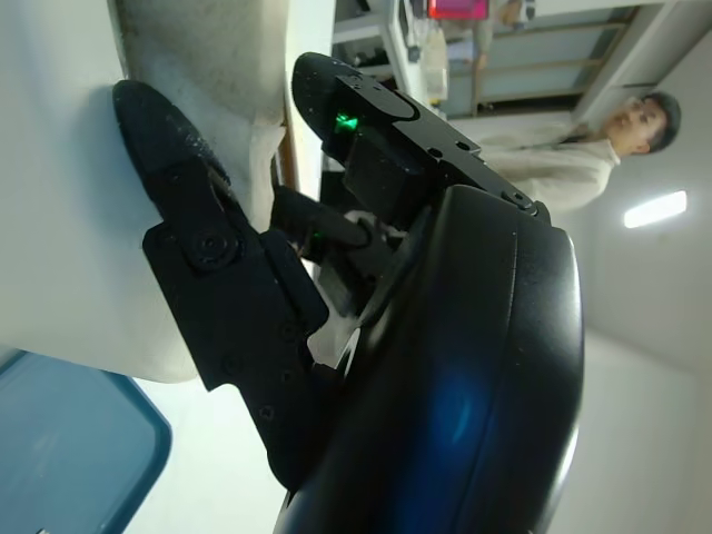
Pixel 681,303 has a depth from the camera of 2.59 metres.
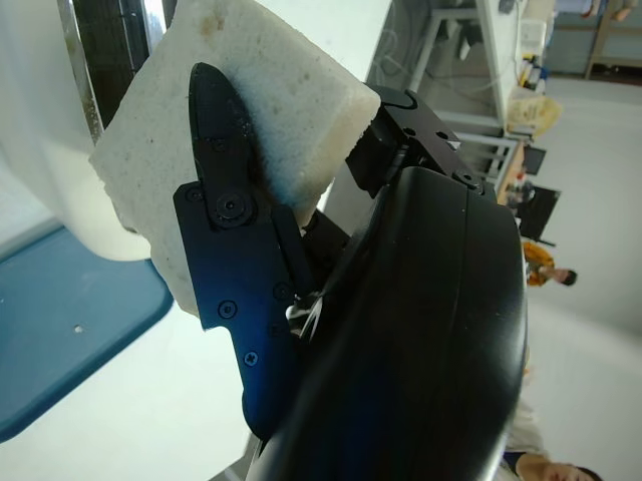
Pixel 436,237 has a depth from the camera of 0.06 metres.
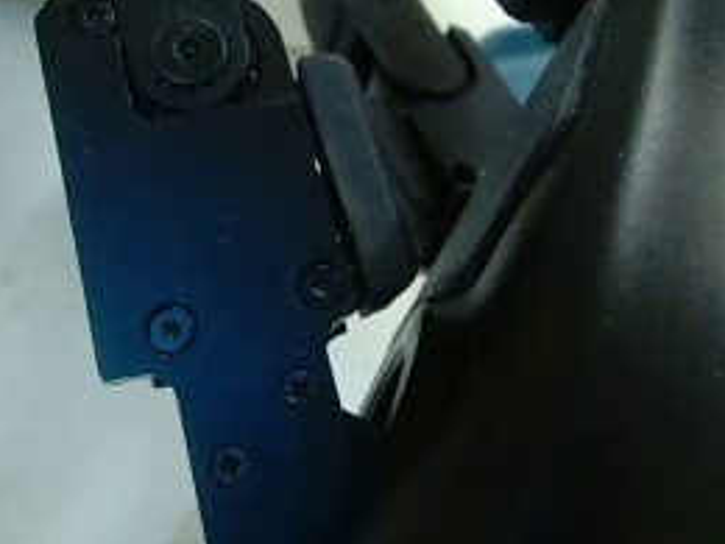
Pixel 96,174 has a depth from the camera of 0.07 metres.
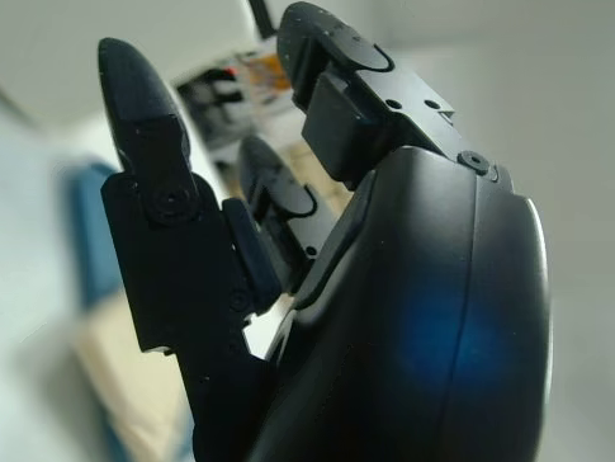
Pixel 20,111 has a depth from the camera of 0.24 metres.
